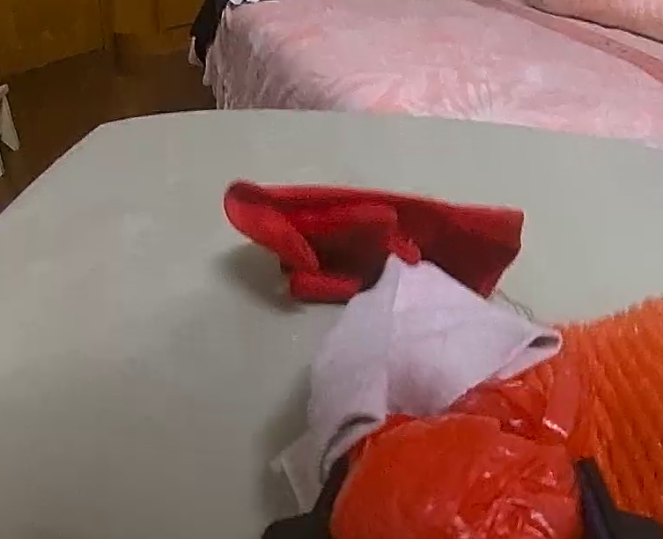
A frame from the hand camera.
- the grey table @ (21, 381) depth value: 22.3cm
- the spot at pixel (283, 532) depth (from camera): 8.9cm
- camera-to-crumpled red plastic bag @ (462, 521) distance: 8.1cm
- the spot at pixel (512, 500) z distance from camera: 8.5cm
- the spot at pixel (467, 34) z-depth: 91.4cm
